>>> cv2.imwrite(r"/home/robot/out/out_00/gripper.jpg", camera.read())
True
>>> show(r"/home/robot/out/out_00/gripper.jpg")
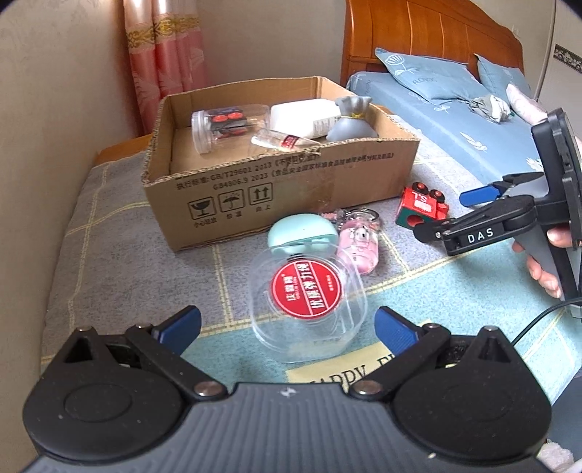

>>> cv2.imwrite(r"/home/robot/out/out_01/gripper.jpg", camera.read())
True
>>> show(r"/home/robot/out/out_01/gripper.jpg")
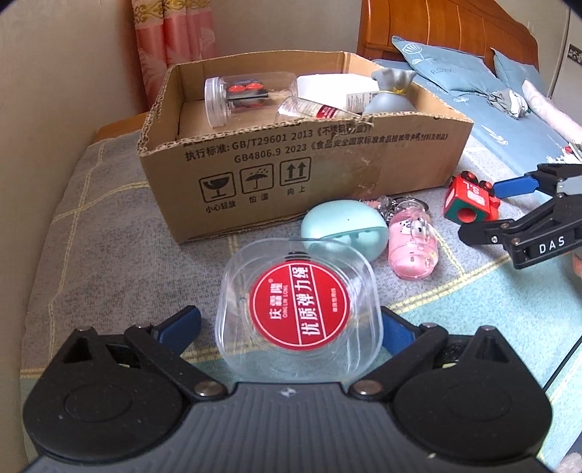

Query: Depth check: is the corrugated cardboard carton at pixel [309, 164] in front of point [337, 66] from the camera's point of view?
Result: Yes.
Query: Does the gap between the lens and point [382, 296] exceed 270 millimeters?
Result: No.
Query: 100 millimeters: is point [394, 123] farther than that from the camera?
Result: Yes.
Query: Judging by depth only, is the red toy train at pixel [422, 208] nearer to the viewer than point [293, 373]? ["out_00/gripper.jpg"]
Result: No.
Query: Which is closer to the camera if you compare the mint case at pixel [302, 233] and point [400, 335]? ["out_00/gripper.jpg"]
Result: The closer one is point [400, 335].
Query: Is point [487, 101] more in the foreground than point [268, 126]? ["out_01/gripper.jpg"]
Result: No.
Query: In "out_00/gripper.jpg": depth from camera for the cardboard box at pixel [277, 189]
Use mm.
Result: Maybe 219 millimeters.
